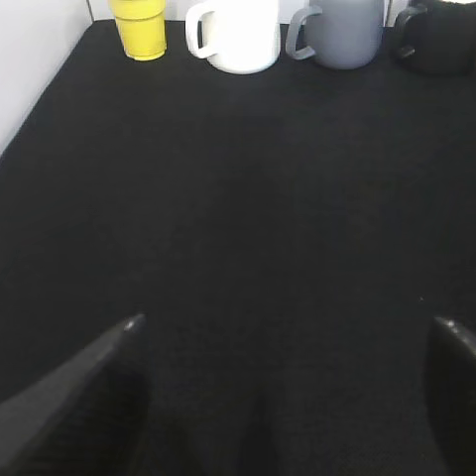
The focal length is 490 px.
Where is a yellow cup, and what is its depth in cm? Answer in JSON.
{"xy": [141, 26], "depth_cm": 53.8}
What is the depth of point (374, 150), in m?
0.447
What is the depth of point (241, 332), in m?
0.318
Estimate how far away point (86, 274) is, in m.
0.350
